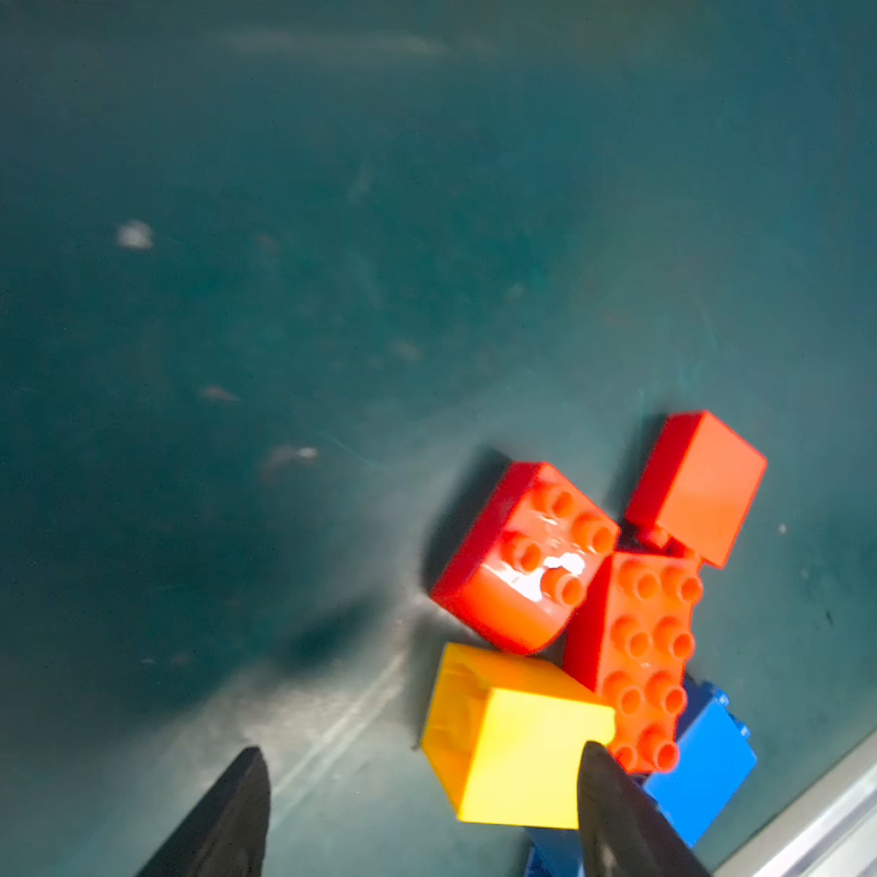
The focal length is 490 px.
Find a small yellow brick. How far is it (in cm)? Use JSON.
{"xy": [515, 717], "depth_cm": 12.1}
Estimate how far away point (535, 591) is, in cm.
13.5
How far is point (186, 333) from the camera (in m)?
0.122
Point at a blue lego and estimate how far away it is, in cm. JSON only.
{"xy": [691, 793], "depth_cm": 16.2}
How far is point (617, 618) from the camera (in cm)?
14.5
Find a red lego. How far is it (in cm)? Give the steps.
Pixel: (540, 540)
Opposite edges: (482, 635), (574, 488)
Size in the image = √((574 − 482)² + (635 − 488)²) = 173 px
Actual size ≈ 4.6 cm
Depth = focal length × actual size / size in the image = 490 × 4.6 / 173 = 13.0 cm
